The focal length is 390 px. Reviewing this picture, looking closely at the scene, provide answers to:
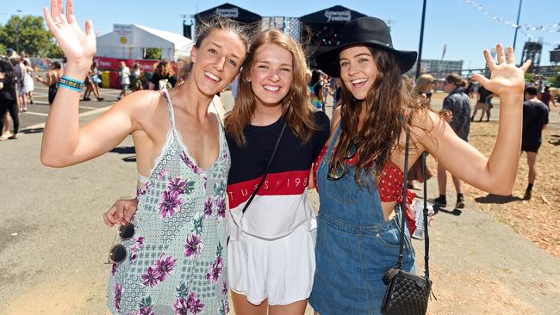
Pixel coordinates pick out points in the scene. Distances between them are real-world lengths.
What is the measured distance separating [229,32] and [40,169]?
18.8 ft

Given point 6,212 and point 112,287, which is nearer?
point 112,287

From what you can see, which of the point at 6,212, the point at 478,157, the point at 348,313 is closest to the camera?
the point at 478,157

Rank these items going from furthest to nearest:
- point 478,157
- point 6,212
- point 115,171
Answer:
point 115,171 → point 6,212 → point 478,157

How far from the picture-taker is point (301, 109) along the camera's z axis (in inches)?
89.3

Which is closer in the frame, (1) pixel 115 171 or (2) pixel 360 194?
(2) pixel 360 194

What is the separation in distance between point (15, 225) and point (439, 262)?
14.7 ft

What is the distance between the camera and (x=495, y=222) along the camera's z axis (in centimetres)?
530

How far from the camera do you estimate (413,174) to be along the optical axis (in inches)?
201

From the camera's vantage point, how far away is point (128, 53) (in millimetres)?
30016

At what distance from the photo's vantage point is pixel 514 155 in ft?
5.08

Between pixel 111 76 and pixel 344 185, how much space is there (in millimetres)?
25162

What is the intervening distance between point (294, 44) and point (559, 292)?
333cm

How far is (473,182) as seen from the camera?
165cm

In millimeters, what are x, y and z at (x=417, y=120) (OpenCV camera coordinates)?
(643, -171, 1818)

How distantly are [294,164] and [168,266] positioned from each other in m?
0.83

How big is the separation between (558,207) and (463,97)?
2.34m

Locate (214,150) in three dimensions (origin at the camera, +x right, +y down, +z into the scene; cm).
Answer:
(-32, -4, 188)

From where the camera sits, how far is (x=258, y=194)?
2.10 m

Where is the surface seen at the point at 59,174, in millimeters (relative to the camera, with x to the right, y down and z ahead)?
(-3462, 264, 6113)

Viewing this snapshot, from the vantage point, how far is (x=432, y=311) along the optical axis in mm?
3117

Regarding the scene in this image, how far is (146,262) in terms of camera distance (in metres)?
1.67

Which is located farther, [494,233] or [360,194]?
[494,233]
